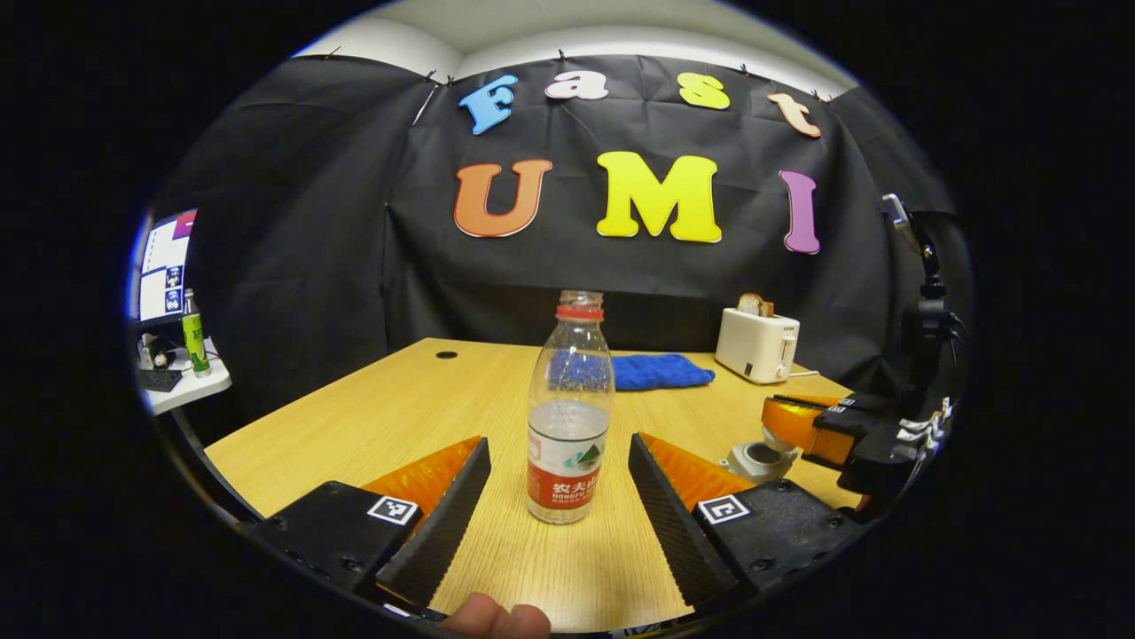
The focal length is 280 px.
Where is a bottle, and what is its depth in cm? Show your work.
Pixel: (573, 375)
Edge pixels: (528, 404), (611, 409)
Span in pixels = sqrt((611 - 528)^2 + (409 - 404)^2) = 83 px
Actual span ≈ 5.0 cm
Depth = focal length * actual span / span in pixels = 280 * 5.0 / 83 = 16.9 cm
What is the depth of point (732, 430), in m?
0.333
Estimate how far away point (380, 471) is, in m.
0.214
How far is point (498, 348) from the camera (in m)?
0.721
